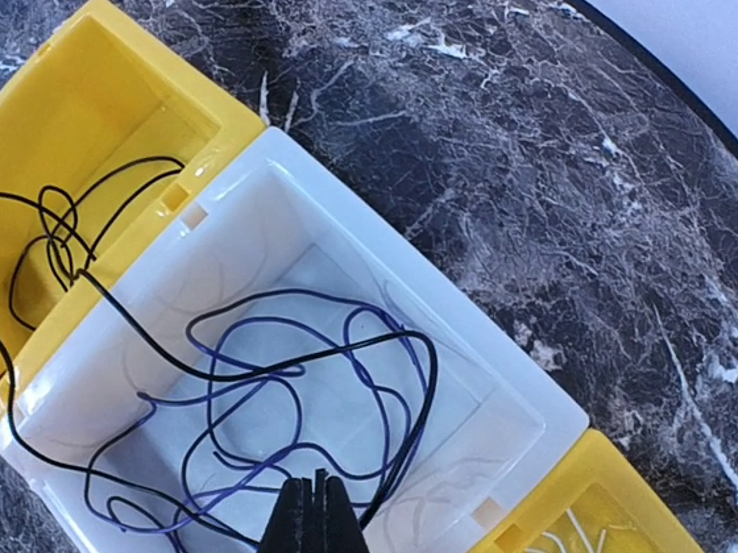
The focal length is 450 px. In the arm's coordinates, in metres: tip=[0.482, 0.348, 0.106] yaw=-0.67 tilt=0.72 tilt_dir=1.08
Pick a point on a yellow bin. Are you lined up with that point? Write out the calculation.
Yellow bin: pixel (104, 98)
Going straight down, the gripper lands at: (343, 446)
Error right in the picture: about -0.110 m
Error up in the picture: about 0.157 m
Picture right, in the arm's axes = (cos(yaw), sin(yaw)) = (cos(-0.67), sin(-0.67)) = (0.784, -0.621)
Picture up, in the arm's axes = (-sin(yaw), cos(yaw)) = (0.621, 0.784)
Move = error right * picture right + error up * picture up = -0.110 * (0.784, -0.621) + 0.157 * (0.621, 0.784) = (0.011, 0.191) m
New position = tip + move = (0.482, 0.348) + (0.011, 0.191) = (0.493, 0.539) m
Length of the move = sqrt(0.011^2 + 0.191^2) = 0.191 m
Lined up (within 0.02 m)? 0.191 >= 0.02, so no
